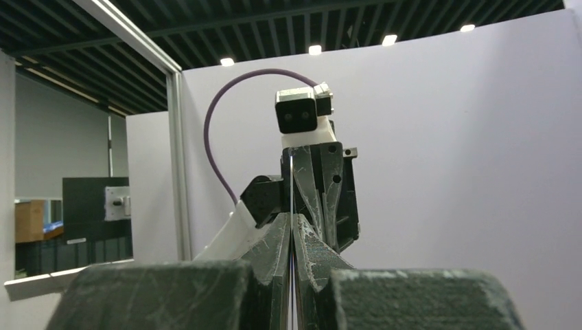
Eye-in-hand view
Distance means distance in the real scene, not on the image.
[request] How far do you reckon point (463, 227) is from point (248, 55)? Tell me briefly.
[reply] I'd say 287.2 cm.
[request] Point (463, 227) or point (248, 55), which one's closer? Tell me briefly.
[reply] Point (463, 227) is in front.
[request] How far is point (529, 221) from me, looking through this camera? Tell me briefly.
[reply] Maybe 70.2 cm.
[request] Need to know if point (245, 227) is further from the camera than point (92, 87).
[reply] no
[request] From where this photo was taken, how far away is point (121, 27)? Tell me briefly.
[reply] Close to 61.2 cm.
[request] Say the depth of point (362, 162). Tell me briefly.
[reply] 77.5 cm.
